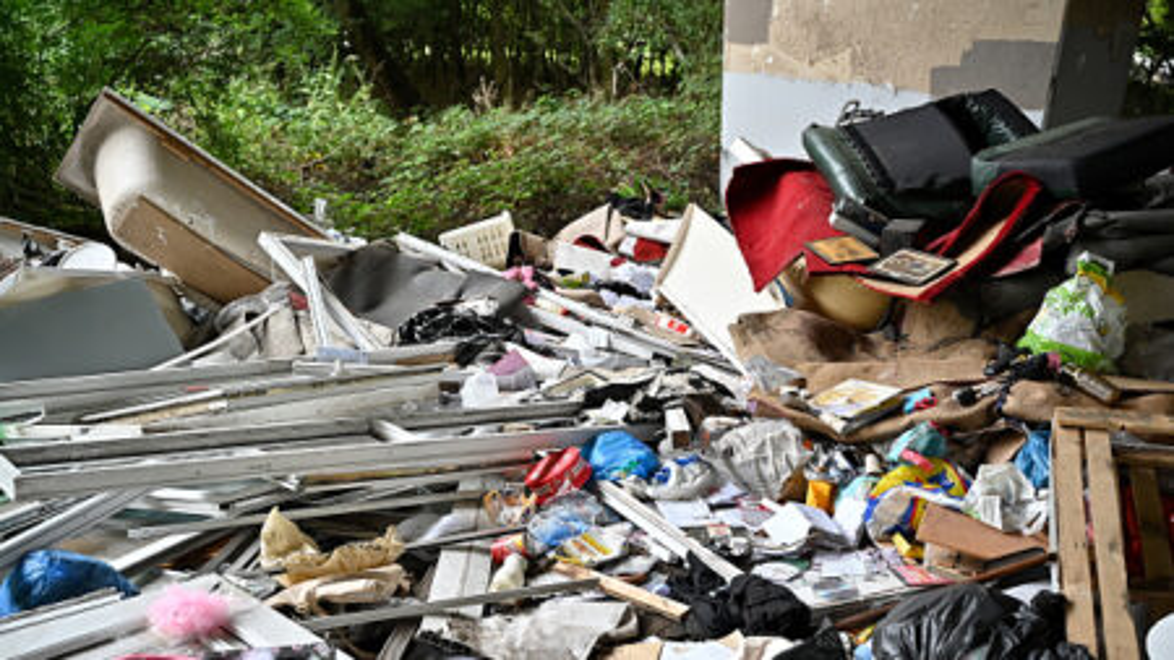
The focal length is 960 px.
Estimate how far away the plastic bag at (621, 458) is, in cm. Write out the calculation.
Endpoints: (584, 455), (658, 455)
Physical size ≈ 29.9 cm
Apparent size = 658 − 584 = 74 px
Distance from the camera = focal length × physical size / apparent size = 960 × 29.9 / 74 = 387.9 cm
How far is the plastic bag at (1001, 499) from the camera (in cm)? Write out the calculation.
Endpoints: (964, 499), (1048, 499)
Physical size ≈ 28.4 cm
Apparent size = 1048 − 964 = 84 px
Distance from the camera = focal length × physical size / apparent size = 960 × 28.4 / 84 = 324.6 cm
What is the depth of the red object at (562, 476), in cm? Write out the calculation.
Endpoints: (524, 487), (589, 463)
Physical size ≈ 27.1 cm
Apparent size = √((589 − 524)² + (487 − 463)²) = 69 px
Distance from the camera = focal length × physical size / apparent size = 960 × 27.1 / 69 = 377.0 cm
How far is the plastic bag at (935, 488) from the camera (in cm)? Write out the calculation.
Endpoints: (866, 535), (956, 466)
Physical size ≈ 39.5 cm
Apparent size = √((956 − 866)² + (535 − 466)²) = 113 px
Distance from the camera = focal length × physical size / apparent size = 960 × 39.5 / 113 = 335.6 cm
